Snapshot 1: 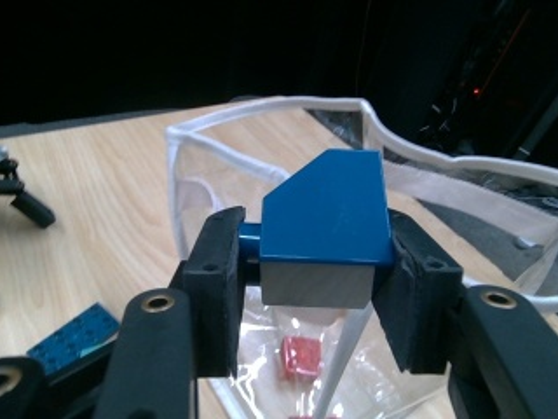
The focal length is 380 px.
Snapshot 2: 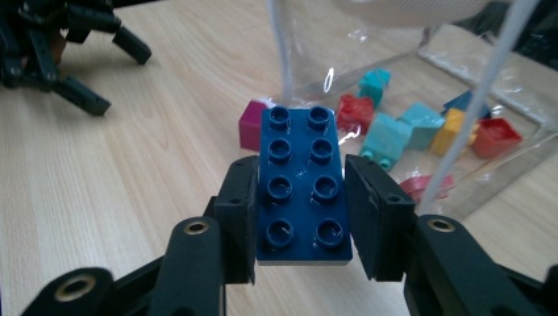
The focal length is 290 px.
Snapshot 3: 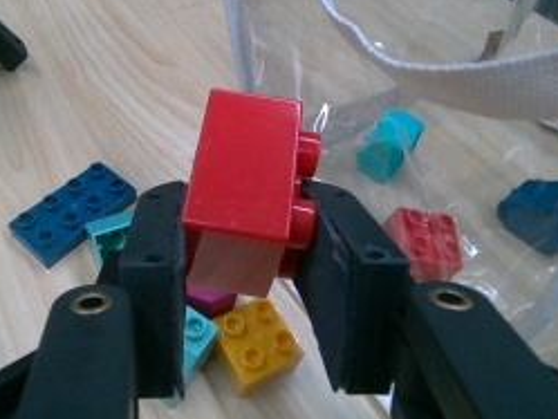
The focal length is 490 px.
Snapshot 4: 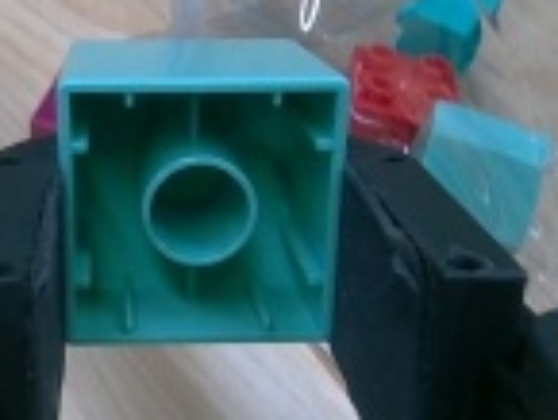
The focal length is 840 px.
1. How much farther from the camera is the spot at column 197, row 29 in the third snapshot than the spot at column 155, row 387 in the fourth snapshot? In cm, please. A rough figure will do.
18 cm
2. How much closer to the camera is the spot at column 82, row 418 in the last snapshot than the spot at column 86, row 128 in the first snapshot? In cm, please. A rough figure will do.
33 cm
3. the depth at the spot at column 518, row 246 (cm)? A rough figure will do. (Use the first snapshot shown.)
Roughly 32 cm
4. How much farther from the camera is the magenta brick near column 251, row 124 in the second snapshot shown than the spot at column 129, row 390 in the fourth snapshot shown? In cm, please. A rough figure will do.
3 cm
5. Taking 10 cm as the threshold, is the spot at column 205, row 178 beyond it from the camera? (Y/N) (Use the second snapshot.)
Y
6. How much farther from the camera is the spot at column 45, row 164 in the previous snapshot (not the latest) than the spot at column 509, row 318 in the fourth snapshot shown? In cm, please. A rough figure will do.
20 cm
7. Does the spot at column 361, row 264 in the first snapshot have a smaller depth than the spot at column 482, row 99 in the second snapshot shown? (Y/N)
Y
